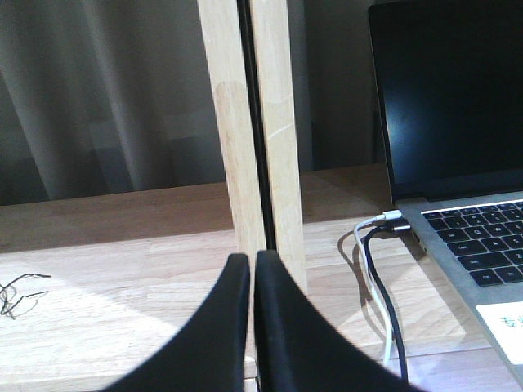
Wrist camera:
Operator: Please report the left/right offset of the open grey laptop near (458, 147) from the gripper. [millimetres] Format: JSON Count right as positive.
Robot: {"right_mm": 226}
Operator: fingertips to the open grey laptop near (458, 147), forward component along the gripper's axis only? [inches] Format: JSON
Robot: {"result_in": 12.4}
